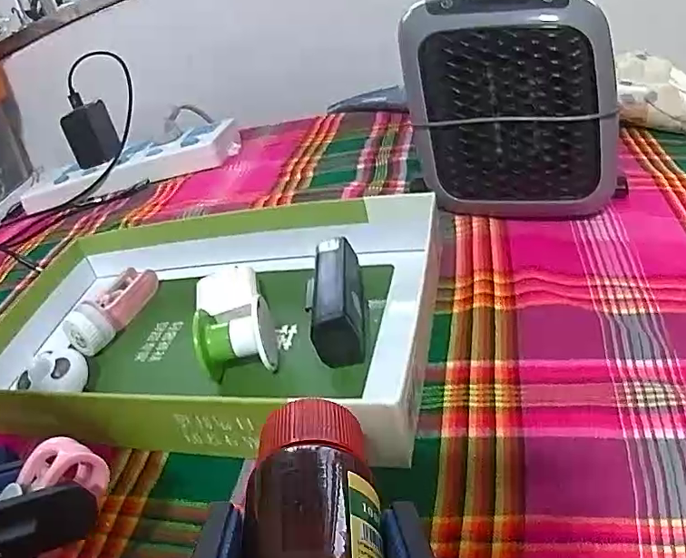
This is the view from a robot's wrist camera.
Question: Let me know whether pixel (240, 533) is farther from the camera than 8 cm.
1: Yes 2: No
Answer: 1

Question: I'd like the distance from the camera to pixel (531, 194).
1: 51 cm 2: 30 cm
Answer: 2

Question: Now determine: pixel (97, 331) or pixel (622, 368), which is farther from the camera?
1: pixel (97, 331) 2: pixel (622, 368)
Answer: 1

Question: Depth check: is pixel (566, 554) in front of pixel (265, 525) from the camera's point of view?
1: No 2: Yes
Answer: 1

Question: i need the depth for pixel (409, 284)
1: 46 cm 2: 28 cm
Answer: 2

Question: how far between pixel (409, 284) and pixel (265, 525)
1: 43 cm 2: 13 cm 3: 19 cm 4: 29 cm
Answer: 3

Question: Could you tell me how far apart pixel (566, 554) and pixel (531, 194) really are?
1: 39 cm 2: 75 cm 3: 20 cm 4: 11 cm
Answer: 3

